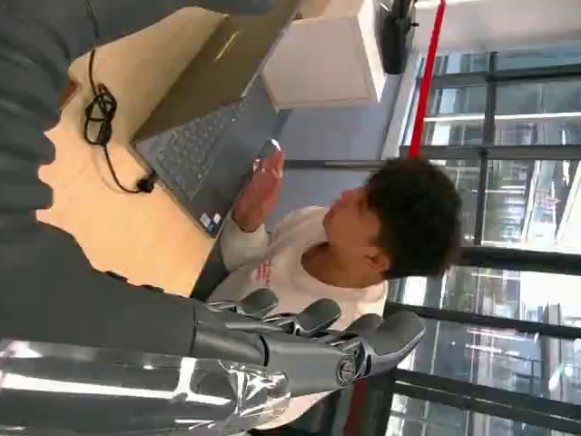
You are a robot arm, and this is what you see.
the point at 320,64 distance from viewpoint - 0.84 metres
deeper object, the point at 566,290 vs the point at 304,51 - The point at 566,290
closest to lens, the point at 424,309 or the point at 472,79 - The point at 424,309
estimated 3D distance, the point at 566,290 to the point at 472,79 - 2.54 metres
